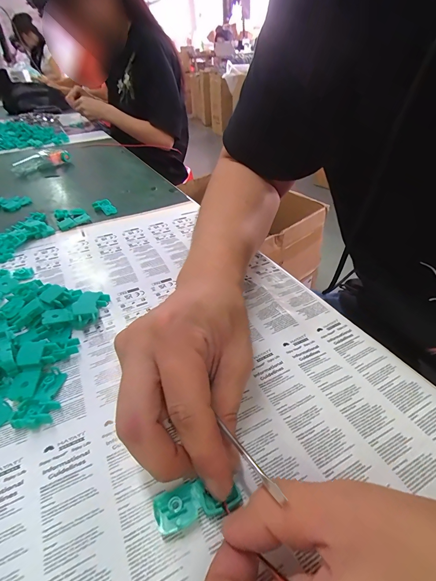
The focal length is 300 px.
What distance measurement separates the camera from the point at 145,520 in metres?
0.150

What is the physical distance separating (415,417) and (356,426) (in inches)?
1.55

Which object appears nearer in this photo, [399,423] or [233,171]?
[399,423]

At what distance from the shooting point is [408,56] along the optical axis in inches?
10.10

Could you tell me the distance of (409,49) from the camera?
0.834 ft

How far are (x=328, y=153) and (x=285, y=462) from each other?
29.1cm

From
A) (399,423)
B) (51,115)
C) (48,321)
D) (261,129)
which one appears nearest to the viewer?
(399,423)

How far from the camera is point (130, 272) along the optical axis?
0.321 meters

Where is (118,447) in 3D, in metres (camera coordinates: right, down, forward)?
(-0.060, 0.094, 0.178)

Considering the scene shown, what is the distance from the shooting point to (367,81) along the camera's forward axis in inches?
10.80

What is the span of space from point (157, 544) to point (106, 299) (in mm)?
196

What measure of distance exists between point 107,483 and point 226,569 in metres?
0.078

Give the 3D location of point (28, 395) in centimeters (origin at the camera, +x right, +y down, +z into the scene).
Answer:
(-12.8, 7.1, 20.0)

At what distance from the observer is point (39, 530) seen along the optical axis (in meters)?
0.147

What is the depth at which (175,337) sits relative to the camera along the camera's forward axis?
0.492 feet

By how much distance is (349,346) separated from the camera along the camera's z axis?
0.235 metres

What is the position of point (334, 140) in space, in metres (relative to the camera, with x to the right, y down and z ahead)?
(0.120, -0.154, 0.304)

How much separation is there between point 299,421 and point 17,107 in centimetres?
166.2

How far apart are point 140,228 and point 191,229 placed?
6.9 centimetres

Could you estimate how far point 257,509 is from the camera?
0.404 ft

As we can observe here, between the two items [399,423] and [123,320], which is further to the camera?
[123,320]

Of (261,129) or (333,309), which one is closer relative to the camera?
(333,309)

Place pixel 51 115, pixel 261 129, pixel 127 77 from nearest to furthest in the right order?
1. pixel 261 129
2. pixel 127 77
3. pixel 51 115
